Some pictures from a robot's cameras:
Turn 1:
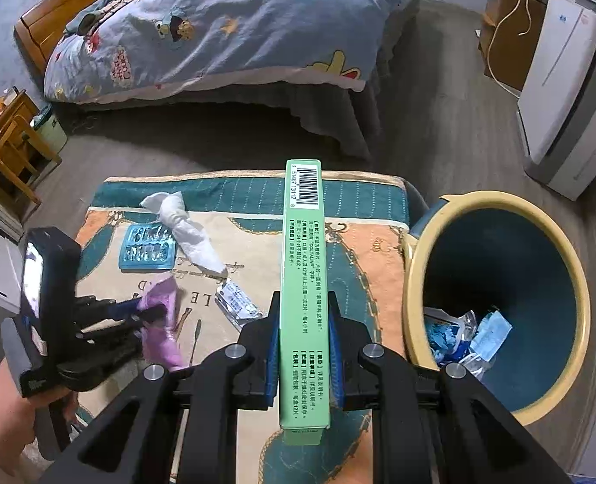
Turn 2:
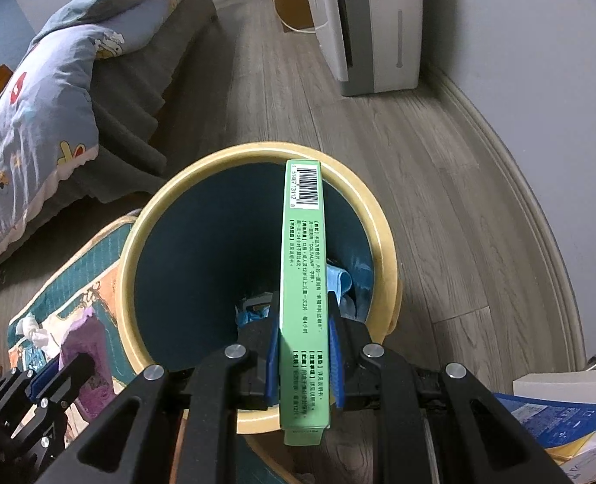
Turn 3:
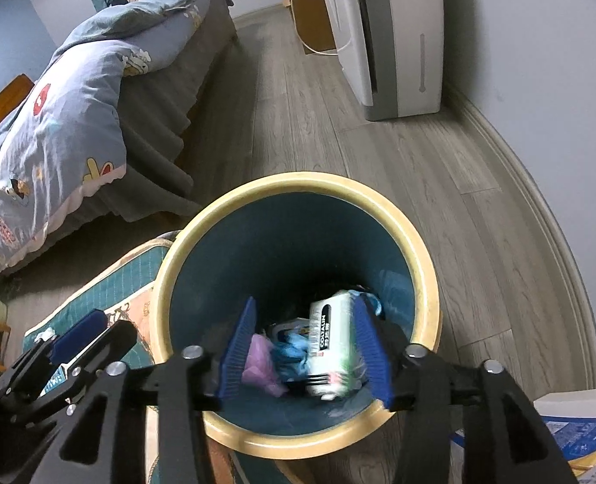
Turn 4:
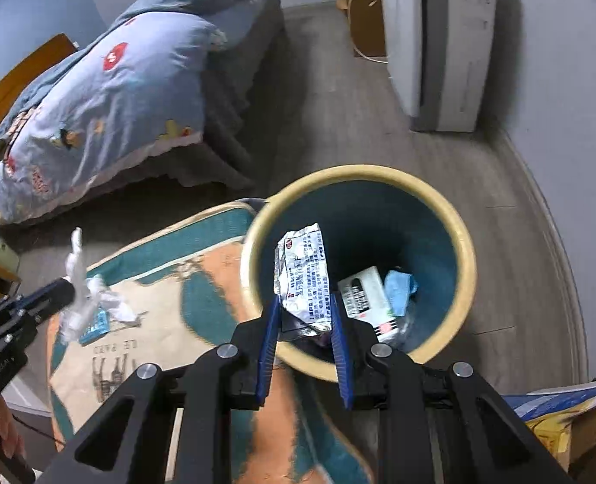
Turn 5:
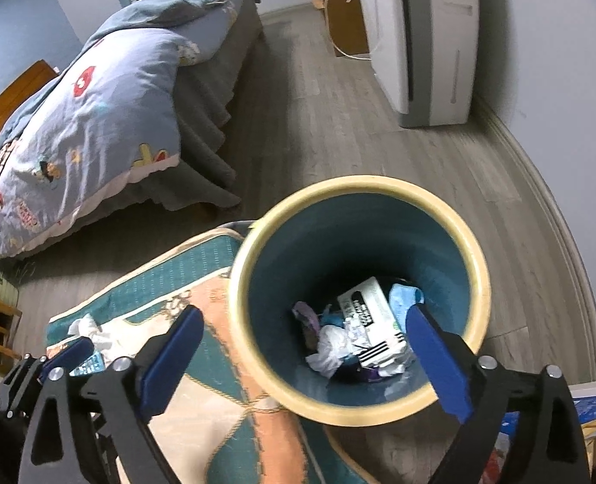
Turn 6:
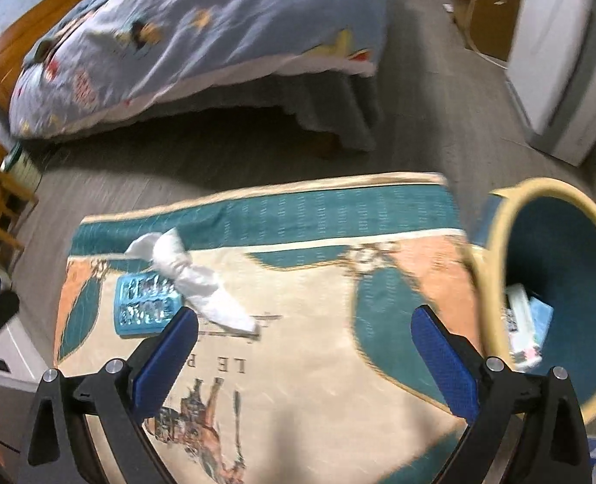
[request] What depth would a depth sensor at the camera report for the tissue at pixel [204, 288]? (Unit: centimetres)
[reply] 22.4 cm
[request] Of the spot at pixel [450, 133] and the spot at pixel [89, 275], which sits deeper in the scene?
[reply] the spot at pixel [450, 133]
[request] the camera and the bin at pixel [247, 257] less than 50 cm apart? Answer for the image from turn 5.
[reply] yes
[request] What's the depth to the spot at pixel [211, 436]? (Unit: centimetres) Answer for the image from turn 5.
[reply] 22.1 cm
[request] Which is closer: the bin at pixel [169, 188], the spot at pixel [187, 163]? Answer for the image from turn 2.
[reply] the bin at pixel [169, 188]
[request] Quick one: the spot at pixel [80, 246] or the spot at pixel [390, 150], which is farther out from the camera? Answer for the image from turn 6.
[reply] the spot at pixel [390, 150]
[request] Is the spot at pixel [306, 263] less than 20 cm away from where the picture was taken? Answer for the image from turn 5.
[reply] no
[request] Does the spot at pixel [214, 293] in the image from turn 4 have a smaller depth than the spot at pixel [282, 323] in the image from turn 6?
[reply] no
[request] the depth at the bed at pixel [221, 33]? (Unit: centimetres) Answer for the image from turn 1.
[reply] 38.1 cm
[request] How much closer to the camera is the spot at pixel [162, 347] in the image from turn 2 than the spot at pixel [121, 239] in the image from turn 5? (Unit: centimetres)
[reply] 54.9 cm
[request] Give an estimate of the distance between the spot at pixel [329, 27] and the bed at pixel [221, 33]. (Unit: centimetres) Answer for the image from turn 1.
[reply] 24.1 cm
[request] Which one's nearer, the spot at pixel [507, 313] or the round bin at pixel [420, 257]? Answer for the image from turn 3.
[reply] the round bin at pixel [420, 257]
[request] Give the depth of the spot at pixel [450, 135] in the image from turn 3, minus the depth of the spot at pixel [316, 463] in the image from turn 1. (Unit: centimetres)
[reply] 40.3 cm
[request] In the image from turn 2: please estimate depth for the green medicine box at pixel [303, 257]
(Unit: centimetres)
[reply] 10.9 cm
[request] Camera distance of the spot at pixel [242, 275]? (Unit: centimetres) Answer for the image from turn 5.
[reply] 27.2 cm
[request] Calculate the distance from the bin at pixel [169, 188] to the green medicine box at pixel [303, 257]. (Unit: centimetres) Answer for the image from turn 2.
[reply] 21.2 cm
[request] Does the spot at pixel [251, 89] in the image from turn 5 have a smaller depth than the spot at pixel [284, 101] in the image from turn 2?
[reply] no
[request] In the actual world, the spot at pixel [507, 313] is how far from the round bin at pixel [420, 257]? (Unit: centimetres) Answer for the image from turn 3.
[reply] 34.7 cm
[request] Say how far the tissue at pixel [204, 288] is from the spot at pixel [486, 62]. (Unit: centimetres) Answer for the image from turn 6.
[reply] 129.0 cm
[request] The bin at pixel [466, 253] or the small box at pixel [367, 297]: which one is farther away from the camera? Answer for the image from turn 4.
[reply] the small box
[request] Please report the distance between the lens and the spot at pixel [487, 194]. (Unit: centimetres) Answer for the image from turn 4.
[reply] 55.7 cm
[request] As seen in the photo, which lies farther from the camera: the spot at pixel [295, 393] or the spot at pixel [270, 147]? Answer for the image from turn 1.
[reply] the spot at pixel [270, 147]
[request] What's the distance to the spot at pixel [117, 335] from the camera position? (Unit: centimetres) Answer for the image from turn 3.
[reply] 12.0 cm
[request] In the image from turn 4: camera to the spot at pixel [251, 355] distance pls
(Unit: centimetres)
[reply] 7.9 cm
